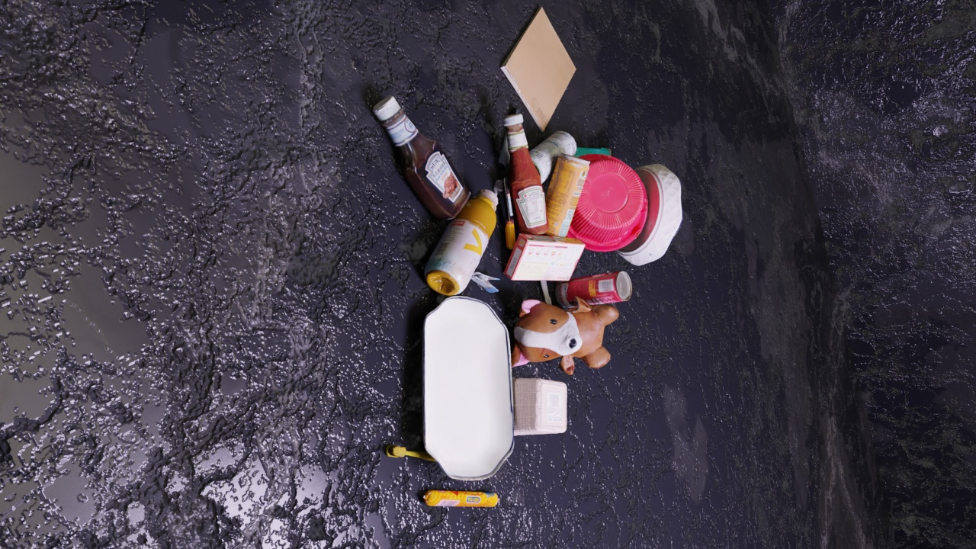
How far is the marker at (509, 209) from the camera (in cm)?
118.6
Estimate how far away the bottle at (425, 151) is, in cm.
103.3
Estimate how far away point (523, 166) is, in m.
1.161
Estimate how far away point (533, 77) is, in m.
1.338
